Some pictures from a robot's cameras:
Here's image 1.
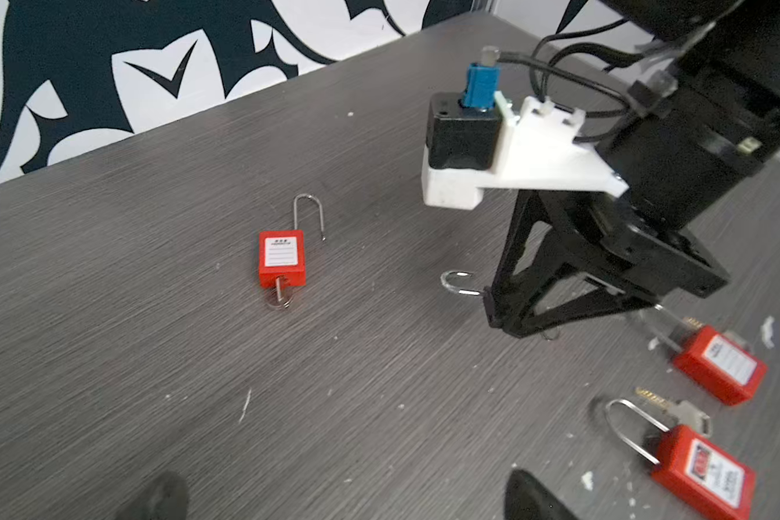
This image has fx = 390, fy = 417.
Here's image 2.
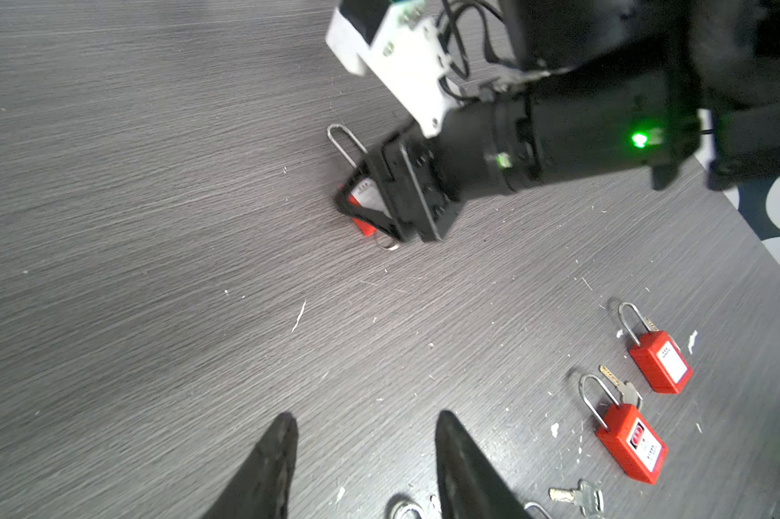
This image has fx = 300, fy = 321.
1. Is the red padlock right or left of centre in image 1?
Right
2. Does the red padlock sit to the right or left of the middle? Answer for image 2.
Right
